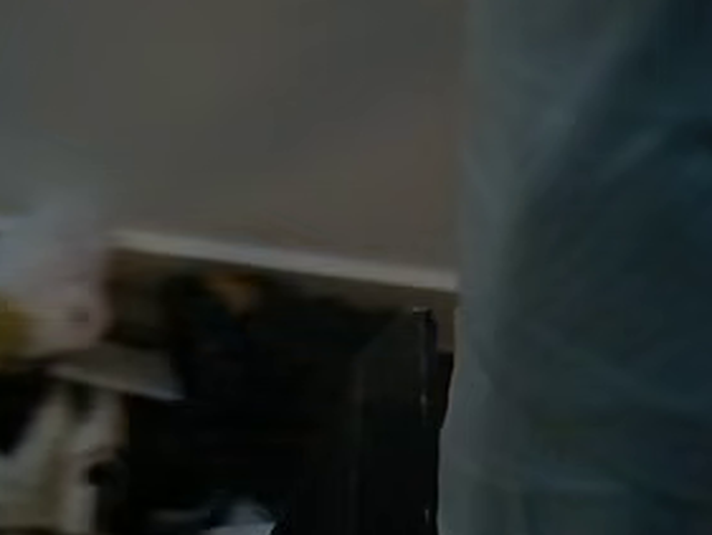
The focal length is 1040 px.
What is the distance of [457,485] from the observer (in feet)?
0.199

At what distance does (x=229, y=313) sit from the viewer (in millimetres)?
793

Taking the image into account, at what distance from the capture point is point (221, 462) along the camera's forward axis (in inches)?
30.61

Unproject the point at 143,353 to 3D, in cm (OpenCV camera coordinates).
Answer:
(-16.5, 6.7, 81.4)

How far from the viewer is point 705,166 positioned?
0.051 m

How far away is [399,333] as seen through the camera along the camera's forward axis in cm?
8.9

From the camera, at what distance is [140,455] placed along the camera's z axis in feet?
2.558

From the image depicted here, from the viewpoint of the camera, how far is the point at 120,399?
0.784 meters

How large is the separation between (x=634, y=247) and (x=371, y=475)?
0.030 meters

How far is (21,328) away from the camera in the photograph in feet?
2.466

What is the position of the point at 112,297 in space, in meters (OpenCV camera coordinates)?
(-0.202, 0.025, 0.872)

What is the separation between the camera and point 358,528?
0.231 feet

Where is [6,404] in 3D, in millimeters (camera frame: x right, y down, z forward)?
(-254, 99, 765)

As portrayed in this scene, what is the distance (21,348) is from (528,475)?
2.433 feet

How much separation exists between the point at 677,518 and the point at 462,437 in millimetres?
13
